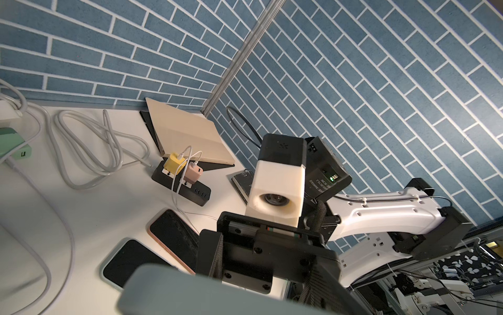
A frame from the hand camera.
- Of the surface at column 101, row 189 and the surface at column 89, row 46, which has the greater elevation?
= surface at column 89, row 46
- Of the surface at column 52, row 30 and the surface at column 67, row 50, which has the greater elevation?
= surface at column 52, row 30
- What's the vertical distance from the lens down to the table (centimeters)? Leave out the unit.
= 38.4
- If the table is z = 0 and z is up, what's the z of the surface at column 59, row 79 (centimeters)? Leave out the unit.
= 4.2
